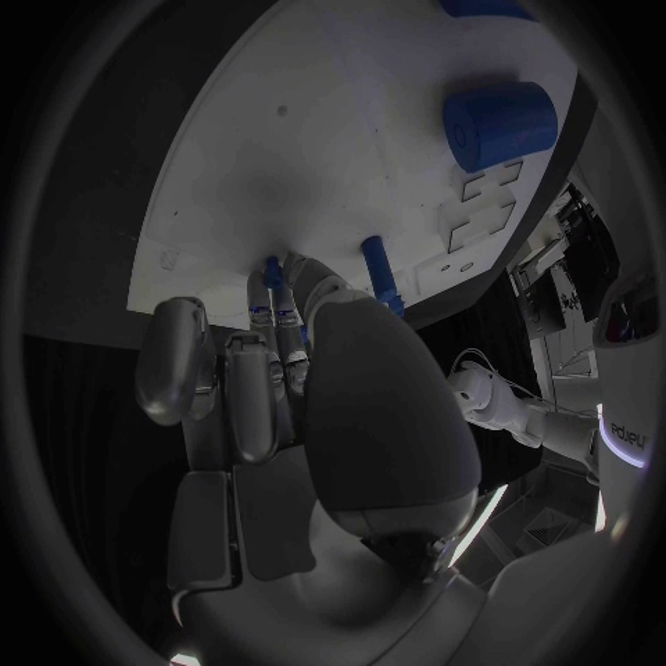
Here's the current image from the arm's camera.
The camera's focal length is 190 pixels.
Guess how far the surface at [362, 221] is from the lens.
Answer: Roughly 10.8 centimeters.
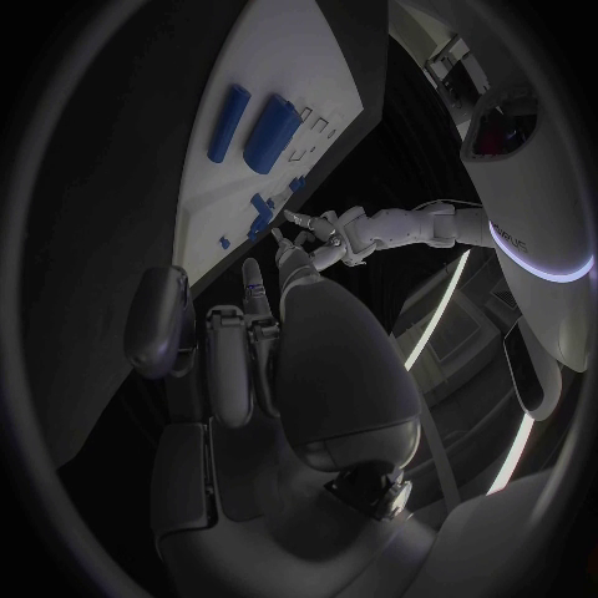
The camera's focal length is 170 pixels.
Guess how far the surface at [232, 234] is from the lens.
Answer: Roughly 28.5 centimeters.
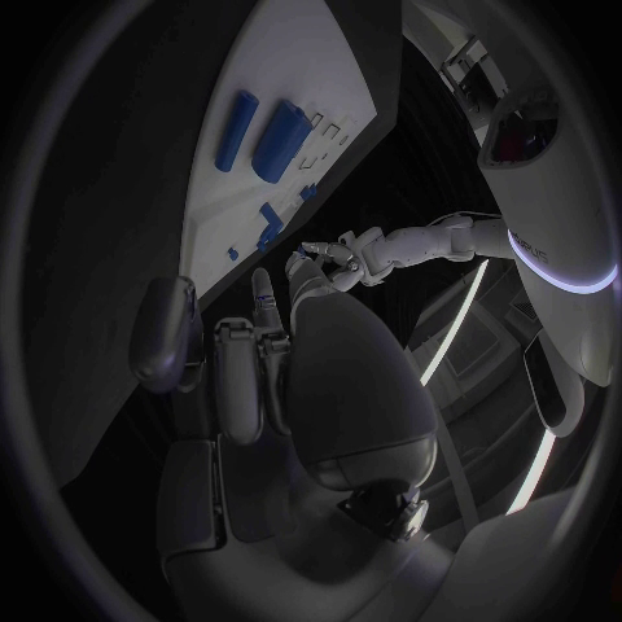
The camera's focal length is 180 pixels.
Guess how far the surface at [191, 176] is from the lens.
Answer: Roughly 9.7 centimeters.
